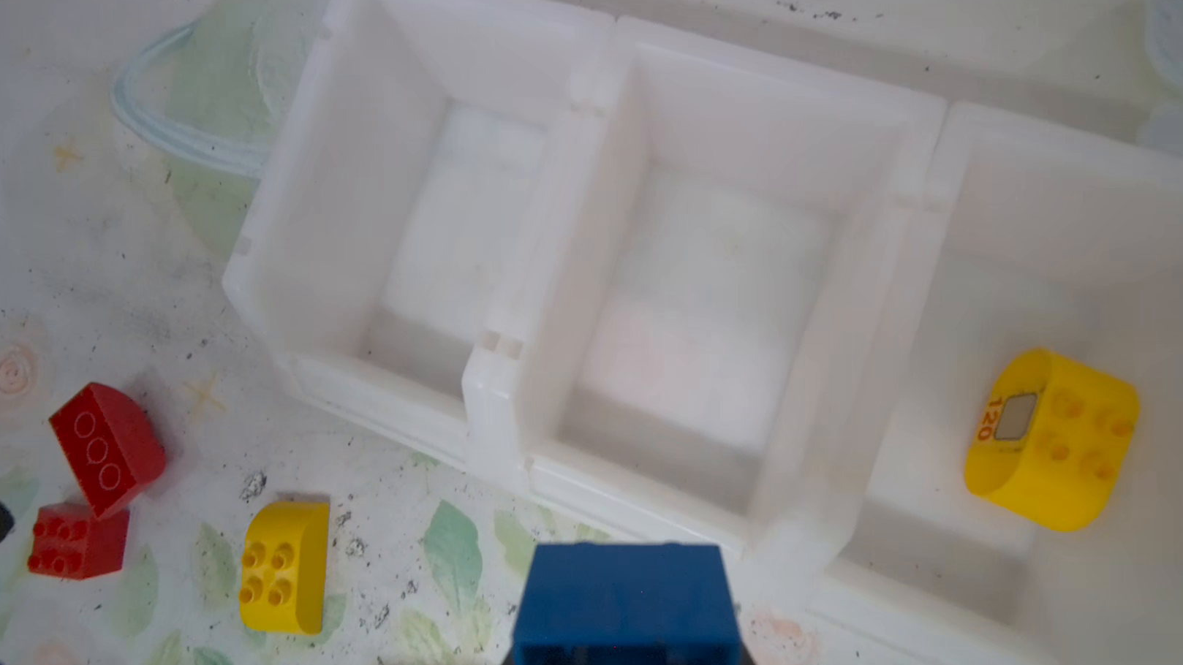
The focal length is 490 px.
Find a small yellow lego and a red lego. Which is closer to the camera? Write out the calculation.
Small yellow lego: pixel (1058, 419), depth ≈ 18.5 cm
Red lego: pixel (102, 426), depth ≈ 26.7 cm
Comparison: 18.5 < 26.7
Answer: small yellow lego
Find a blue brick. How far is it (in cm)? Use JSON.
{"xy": [624, 624], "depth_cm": 7.1}
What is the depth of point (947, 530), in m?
0.22
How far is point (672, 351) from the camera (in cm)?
24.7
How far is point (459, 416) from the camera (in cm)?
21.7
